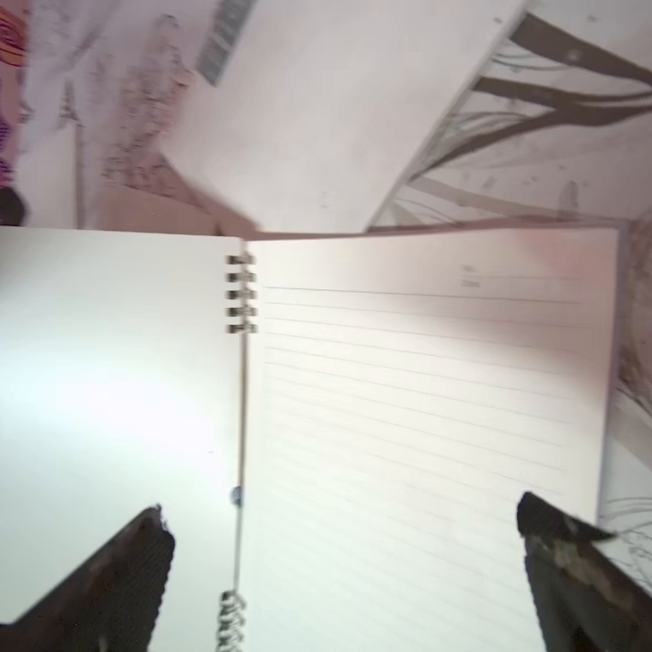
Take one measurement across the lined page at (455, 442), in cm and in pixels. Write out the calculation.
Actual span ~ 18.5 cm
Edge pixels: (248, 435), (601, 447)
Span in the image = sqrt((601 - 248)**2 + (447 - 435)**2) = 353 px
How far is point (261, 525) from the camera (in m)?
0.228
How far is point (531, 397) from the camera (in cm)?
14.7
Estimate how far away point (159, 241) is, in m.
0.211
